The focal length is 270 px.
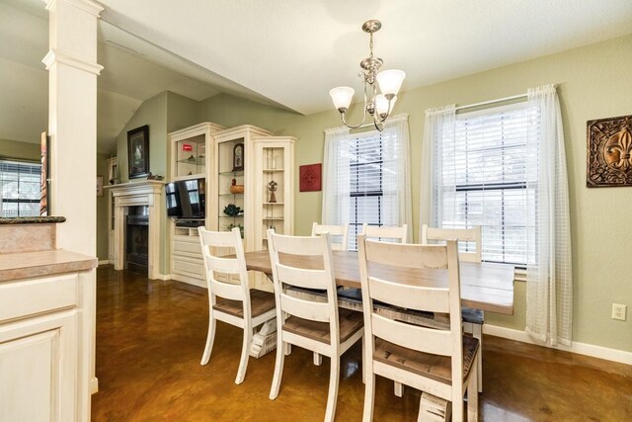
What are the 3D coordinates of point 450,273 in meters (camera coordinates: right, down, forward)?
(0.51, 0.24, 1.04)

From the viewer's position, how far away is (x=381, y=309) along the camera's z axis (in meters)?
1.58

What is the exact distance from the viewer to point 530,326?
2346mm

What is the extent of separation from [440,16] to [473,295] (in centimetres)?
186

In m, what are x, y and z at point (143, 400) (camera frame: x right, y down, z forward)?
(-1.04, 1.14, 1.65)

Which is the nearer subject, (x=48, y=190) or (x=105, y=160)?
(x=48, y=190)

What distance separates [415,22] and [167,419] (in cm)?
297

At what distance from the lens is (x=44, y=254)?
129 centimetres

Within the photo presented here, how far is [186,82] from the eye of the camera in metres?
4.33

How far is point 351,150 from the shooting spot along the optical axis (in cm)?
343

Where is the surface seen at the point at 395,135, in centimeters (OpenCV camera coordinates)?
(89, -84, 307)

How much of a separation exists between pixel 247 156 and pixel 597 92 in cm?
361

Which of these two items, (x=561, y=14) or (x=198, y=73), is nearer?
(x=561, y=14)

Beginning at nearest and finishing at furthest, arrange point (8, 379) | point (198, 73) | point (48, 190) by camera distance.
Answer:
point (8, 379), point (48, 190), point (198, 73)

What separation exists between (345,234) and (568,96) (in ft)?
7.19

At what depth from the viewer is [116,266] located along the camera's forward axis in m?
5.43

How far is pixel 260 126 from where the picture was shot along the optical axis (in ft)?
14.0

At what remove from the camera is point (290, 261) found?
2.00m

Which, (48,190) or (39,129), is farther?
(39,129)

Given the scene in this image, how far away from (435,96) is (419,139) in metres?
0.47

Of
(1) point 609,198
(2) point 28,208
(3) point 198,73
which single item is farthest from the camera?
(3) point 198,73

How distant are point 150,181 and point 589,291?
556 cm

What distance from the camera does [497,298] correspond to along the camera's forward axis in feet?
3.84
